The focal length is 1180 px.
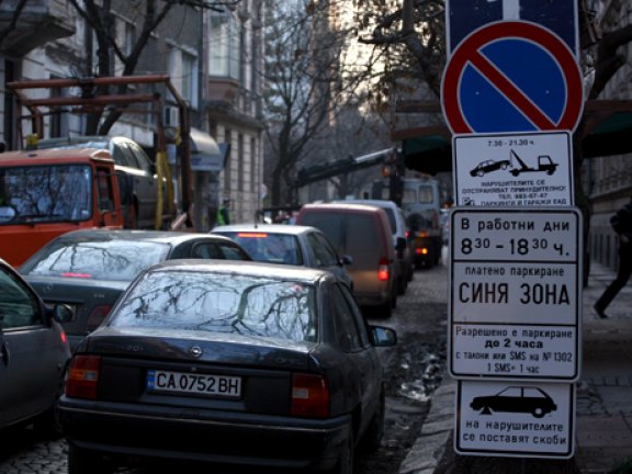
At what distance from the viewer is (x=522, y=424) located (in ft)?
17.8

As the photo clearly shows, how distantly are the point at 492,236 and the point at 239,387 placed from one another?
6.11 feet

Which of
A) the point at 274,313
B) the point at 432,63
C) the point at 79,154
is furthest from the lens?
the point at 79,154

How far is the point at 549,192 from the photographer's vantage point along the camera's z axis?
5625mm

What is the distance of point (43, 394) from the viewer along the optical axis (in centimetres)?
864

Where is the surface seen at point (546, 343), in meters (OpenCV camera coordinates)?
(1.05, 0.49, 5.39)

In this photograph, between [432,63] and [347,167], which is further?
[347,167]

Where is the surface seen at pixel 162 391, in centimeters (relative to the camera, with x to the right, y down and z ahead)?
(-86, 87, 662)

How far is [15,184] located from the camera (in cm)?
1528

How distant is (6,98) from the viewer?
27.7 meters

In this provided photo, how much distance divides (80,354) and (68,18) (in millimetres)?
22236

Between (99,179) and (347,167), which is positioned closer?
(99,179)

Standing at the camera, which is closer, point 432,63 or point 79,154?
point 432,63

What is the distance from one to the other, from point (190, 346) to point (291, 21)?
61.4 ft

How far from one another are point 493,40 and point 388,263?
47.4 feet

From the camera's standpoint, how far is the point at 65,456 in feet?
28.1

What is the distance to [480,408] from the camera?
5480mm

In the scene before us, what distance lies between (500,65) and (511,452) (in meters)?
1.89

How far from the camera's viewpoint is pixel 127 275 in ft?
33.8

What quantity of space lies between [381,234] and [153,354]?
550 inches

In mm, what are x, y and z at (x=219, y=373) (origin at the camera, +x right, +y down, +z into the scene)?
(-536, 763, 6587)

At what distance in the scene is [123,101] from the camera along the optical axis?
19.2 m

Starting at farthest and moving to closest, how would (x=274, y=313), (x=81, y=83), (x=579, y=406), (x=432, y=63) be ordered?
1. (x=81, y=83)
2. (x=432, y=63)
3. (x=579, y=406)
4. (x=274, y=313)
